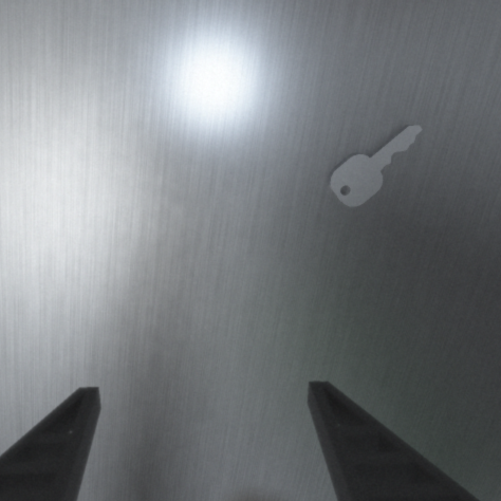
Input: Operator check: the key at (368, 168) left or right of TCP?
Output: right
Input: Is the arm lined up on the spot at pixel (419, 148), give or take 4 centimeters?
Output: no
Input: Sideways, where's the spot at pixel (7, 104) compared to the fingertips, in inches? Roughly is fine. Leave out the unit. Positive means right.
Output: -3
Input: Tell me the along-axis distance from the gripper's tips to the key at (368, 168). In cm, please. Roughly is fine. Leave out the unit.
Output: 11
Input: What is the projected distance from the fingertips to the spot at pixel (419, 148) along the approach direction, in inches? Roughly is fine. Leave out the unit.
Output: 4
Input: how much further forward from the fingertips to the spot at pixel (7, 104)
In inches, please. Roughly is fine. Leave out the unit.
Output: 4
